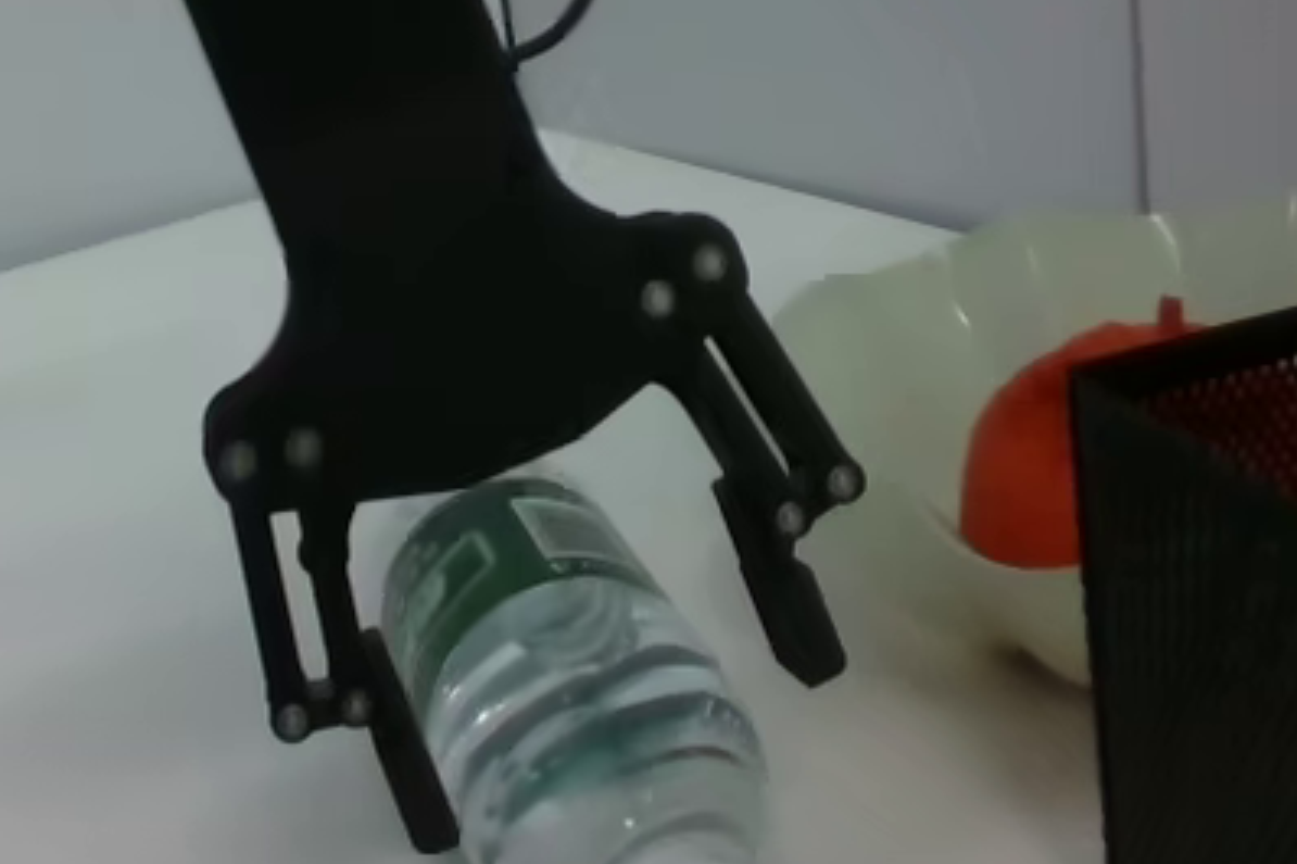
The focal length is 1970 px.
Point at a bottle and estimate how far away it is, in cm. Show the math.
Position in the image: (601, 722)
Opposite edges: (459, 814), (744, 710)
Apparent size = √((744 − 459)² + (814 − 710)²) = 303 px
True size ≈ 5.5 cm
Distance = focal length × true size ÷ apparent size = 1970 × 5.5 ÷ 303 = 35.8 cm
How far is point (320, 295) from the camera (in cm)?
31.3
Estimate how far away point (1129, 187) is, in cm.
67.0
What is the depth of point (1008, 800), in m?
0.40
